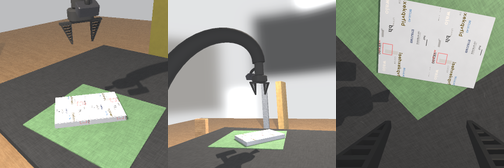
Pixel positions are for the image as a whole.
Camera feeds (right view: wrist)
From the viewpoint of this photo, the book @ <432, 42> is 25.6 centimetres away.
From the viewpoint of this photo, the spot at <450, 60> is 26.6 centimetres away.
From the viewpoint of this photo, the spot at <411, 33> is 25.4 centimetres away.
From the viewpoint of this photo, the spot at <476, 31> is 24.3 centimetres away.
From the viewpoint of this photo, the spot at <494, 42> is 26.2 centimetres away.
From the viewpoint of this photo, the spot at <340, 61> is 30.6 centimetres away.
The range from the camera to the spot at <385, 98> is 33.0 centimetres.
